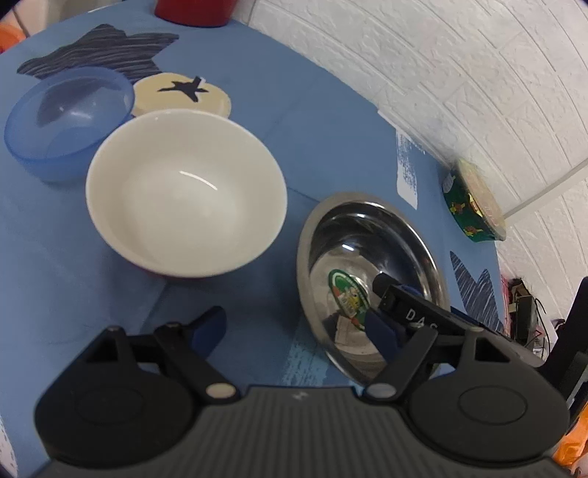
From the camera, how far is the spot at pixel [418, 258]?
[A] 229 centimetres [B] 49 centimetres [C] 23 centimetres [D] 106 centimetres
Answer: [C] 23 centimetres
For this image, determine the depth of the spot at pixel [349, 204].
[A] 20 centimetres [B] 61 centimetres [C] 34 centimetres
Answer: [A] 20 centimetres
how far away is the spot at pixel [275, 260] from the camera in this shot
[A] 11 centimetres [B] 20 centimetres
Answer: [B] 20 centimetres
